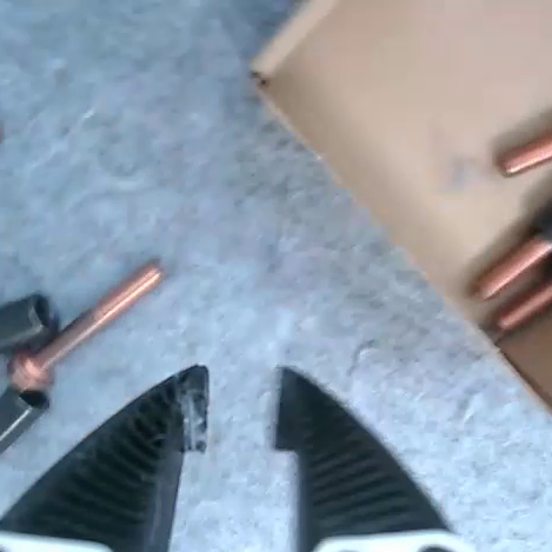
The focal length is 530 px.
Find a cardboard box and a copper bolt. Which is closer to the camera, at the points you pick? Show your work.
Cardboard box: pixel (406, 91), depth: about 18.6 cm
Copper bolt: pixel (30, 370), depth: about 21.0 cm
Depths: 18.6 < 21.0
Answer: cardboard box
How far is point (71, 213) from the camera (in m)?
0.202
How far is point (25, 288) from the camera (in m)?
0.212
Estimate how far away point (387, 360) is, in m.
0.223
